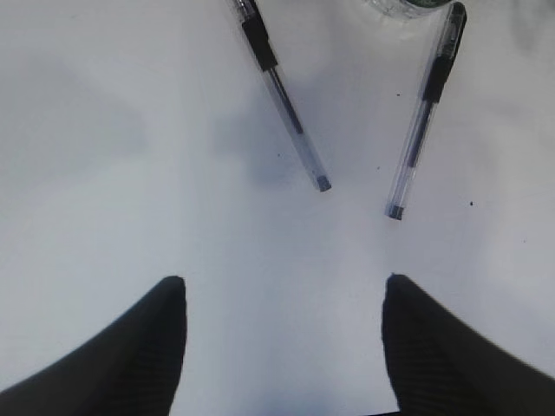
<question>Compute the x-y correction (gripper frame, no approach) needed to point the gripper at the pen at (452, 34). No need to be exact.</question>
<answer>It's 0.11 metres right and 0.07 metres up in the gripper's frame.</answer>
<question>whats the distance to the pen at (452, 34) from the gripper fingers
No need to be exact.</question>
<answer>My estimate: 0.25 metres.</answer>
